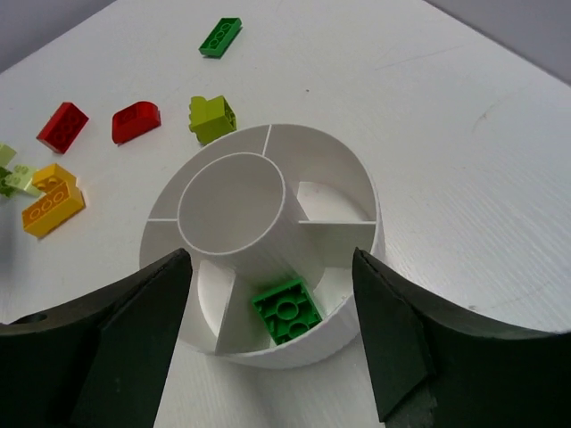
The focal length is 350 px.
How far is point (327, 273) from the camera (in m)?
0.245
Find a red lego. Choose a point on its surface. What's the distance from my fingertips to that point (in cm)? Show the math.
Where the fingertips would meet: pixel (270, 258), depth ≈ 14.9 cm
Red lego: pixel (62, 127), depth ≈ 46.2 cm
Ahead = object depth - fingertip depth = 46.2 - 14.9 = 31.3 cm
Right of the fingertips ≈ -29.2 cm
Down from the fingertips ≈ -13.9 cm
Straight-line distance = √(ahead² + right² + down²) = √(31.3² + (-29.2)² + (-13.9)²) = 45.0 cm
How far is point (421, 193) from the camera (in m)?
0.281
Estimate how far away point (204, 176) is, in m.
0.200
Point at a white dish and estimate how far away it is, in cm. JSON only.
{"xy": [374, 224], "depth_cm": 17.7}
